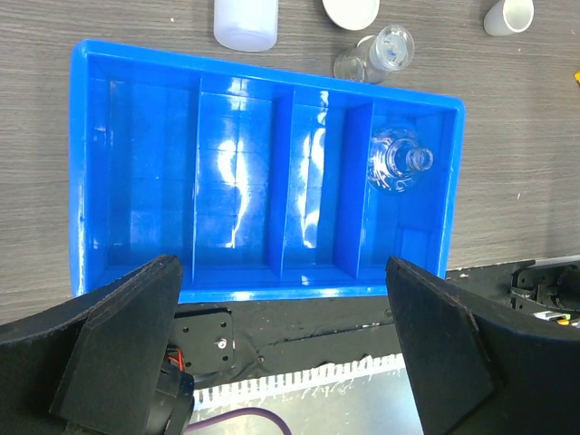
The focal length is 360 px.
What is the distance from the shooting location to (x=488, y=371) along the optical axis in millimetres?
75

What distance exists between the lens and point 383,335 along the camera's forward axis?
463mm

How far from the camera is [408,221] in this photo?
41.9cm

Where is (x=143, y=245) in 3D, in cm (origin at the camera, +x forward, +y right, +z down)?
(35.9, -14.9, 2.6)

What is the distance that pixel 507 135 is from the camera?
1.559 ft

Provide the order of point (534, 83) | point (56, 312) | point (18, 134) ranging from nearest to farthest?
point (56, 312) < point (18, 134) < point (534, 83)

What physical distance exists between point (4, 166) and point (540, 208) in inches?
25.69

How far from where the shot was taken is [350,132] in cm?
38.9

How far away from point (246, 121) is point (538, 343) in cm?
34.6

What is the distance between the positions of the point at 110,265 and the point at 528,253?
0.555 meters

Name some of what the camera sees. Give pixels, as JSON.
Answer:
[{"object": "clear glass flask", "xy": [399, 163]}]

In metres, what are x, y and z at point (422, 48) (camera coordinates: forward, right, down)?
(0.419, 0.157, -0.203)

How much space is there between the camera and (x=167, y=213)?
0.361m

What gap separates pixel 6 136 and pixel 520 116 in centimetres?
59.1

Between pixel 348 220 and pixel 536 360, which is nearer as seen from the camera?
pixel 536 360

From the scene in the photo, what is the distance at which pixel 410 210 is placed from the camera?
41.5cm

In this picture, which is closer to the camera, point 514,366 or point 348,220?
point 514,366

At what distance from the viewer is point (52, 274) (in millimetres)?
341
